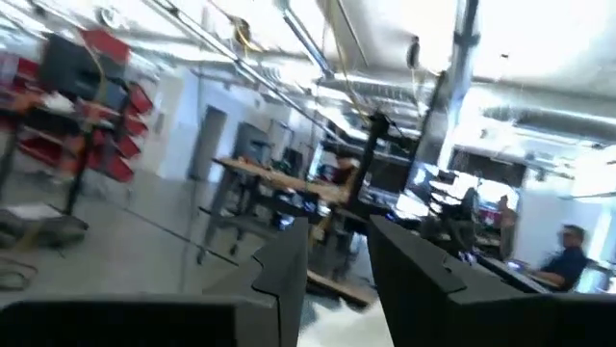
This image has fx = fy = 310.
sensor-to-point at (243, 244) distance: 365 cm
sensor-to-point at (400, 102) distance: 470 cm
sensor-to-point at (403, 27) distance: 351 cm
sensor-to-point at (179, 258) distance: 277 cm
